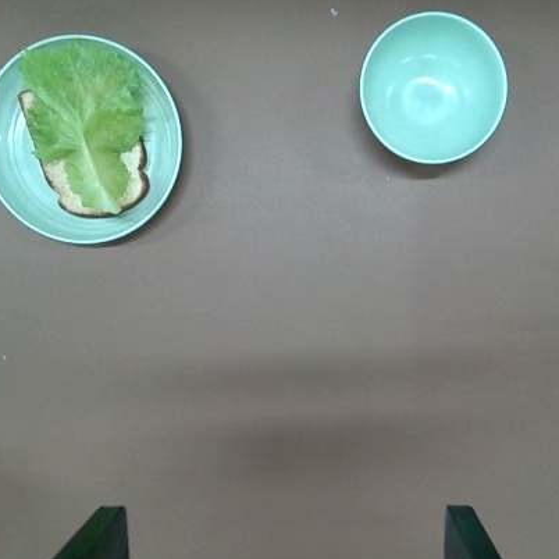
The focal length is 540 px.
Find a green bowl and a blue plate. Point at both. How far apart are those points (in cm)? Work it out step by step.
Green bowl: at (433, 75), depth ≈ 53.3 cm
Blue plate: at (13, 168), depth ≈ 54.0 cm
Difference in the image plane ≈ 43.2 cm
Depth difference = 54.0 − 53.3 = 0.7 cm
Total distance = √(difference in the image plane² + depth difference²) = √(43.2² + 0.7²) = 43.2 cm
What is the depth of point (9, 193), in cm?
53.7
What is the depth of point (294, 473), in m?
0.580
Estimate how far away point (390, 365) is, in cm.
56.8
